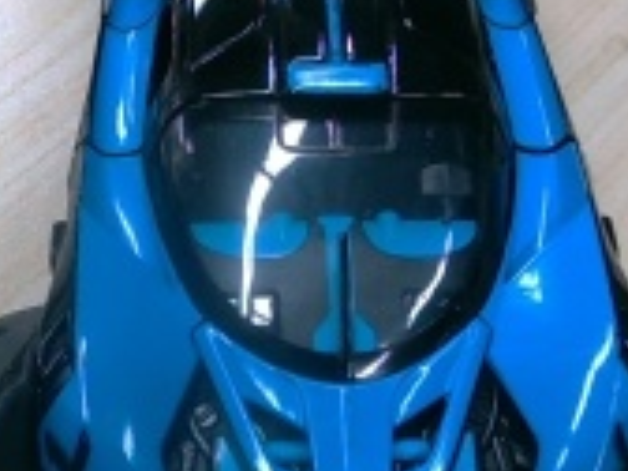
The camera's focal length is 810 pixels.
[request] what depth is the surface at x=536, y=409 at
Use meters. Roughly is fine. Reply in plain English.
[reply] The camera sees the surface at x=536, y=409 at a depth of 0.08 meters.
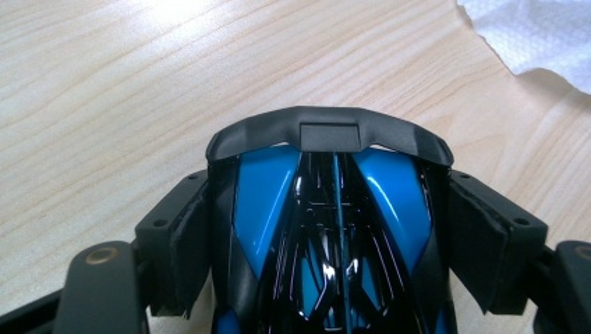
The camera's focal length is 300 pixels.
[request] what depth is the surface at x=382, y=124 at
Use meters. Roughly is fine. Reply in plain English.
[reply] The camera sees the surface at x=382, y=124 at a depth of 0.08 meters.
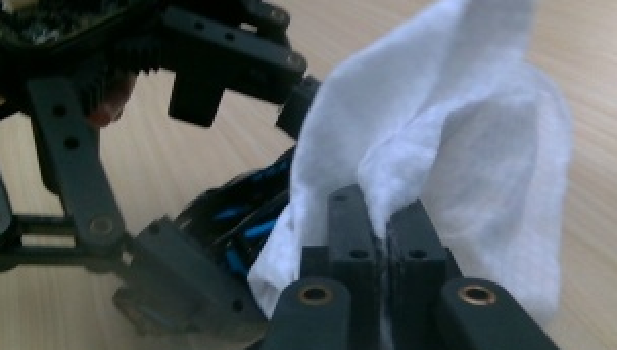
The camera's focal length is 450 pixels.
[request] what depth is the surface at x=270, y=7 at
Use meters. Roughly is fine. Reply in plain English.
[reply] The camera sees the surface at x=270, y=7 at a depth of 0.17 meters.
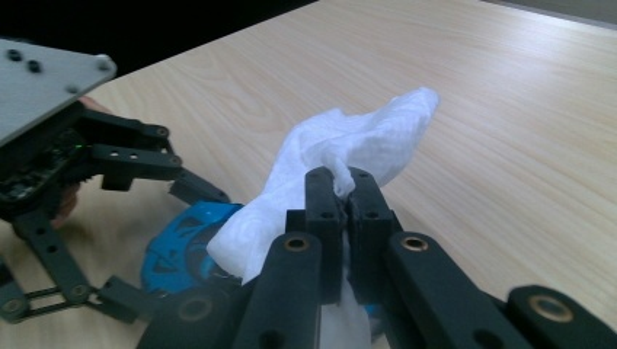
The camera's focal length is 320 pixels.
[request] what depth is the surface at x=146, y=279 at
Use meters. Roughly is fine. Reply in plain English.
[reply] The camera sees the surface at x=146, y=279 at a depth of 0.17 meters.
